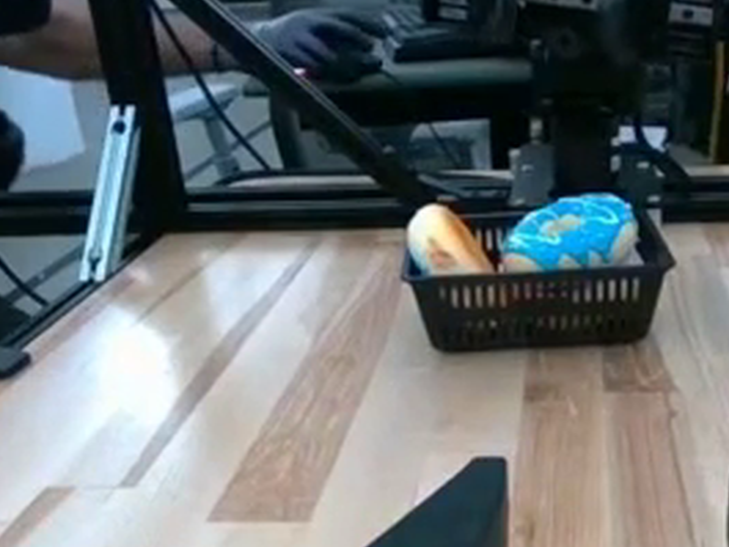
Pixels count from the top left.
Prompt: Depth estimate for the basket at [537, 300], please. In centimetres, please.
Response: 50.6 centimetres

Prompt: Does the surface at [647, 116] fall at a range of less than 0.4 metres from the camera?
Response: No

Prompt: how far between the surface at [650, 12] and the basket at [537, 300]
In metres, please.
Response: 0.181 metres

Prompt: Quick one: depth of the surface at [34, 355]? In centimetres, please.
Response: 60.1 centimetres

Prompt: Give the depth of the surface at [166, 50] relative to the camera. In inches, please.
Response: 31.2 inches

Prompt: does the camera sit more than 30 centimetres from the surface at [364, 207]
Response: Yes

